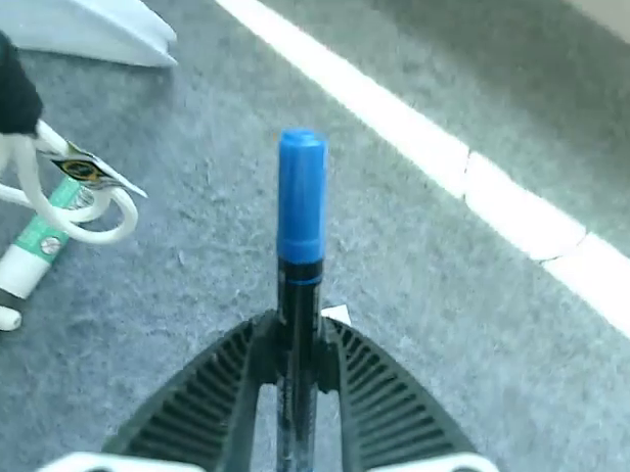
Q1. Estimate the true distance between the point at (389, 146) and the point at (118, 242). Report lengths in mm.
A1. 177 millimeters

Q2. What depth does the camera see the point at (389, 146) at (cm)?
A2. 30.6 centimeters

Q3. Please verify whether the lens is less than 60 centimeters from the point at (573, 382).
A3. yep

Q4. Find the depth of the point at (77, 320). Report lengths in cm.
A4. 24.4 centimeters

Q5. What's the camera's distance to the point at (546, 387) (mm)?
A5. 268 millimeters

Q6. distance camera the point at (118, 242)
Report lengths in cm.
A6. 26.0 centimeters

